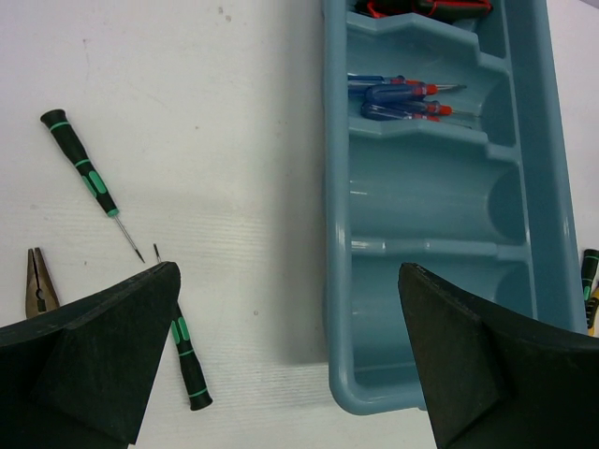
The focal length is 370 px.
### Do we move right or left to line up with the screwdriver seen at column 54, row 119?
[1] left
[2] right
1

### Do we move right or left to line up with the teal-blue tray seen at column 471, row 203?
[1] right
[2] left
1

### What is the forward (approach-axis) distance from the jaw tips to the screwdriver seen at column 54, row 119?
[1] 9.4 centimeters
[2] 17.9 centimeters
2

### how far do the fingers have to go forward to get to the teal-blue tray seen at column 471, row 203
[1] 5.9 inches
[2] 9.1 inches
2

